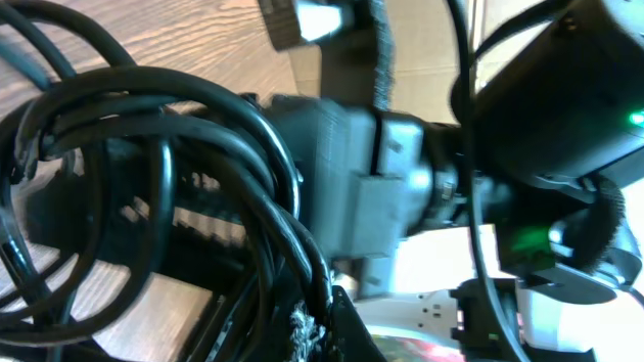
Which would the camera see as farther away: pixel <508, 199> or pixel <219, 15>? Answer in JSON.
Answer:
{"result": "pixel <219, 15>"}
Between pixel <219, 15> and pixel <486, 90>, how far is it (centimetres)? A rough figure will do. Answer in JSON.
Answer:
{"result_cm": 53}
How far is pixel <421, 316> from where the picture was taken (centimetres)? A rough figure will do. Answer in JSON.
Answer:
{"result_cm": 40}
